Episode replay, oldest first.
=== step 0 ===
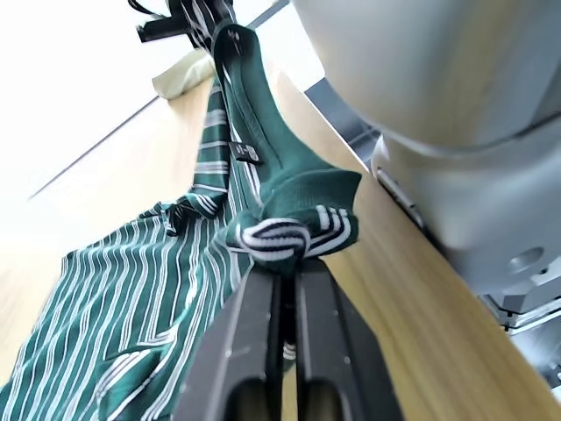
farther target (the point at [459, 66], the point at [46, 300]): point at [46, 300]
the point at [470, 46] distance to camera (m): 0.07
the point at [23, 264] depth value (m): 0.46
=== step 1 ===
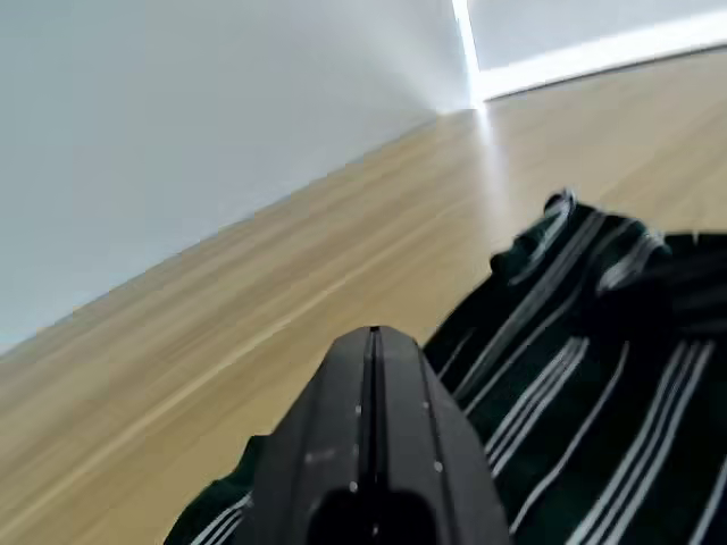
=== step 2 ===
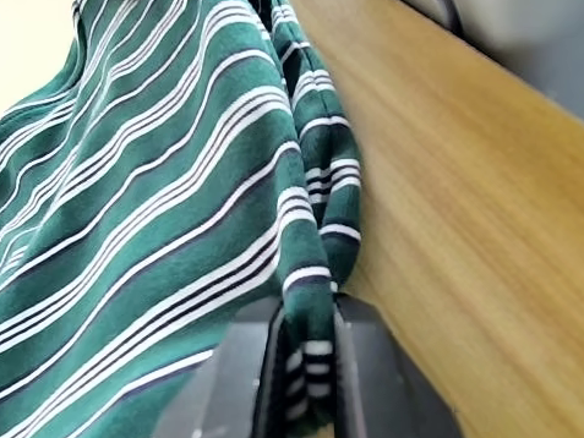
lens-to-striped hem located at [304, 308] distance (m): 0.08
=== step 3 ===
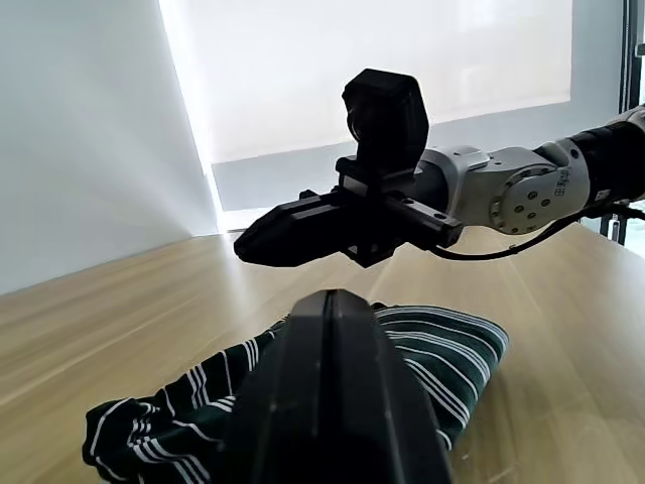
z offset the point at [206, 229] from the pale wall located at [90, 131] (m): 0.27
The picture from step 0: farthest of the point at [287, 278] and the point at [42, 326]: point at [42, 326]
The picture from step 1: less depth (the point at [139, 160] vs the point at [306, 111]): point at [139, 160]
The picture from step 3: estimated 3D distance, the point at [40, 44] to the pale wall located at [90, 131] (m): 0.17
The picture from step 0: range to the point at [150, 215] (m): 0.29
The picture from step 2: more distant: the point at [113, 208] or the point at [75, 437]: point at [113, 208]
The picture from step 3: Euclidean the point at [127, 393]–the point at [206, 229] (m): 0.76
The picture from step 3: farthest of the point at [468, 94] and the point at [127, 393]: point at [468, 94]
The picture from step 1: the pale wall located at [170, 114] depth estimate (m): 0.52
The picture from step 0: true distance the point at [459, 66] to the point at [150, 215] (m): 0.29
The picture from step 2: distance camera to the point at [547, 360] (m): 0.07
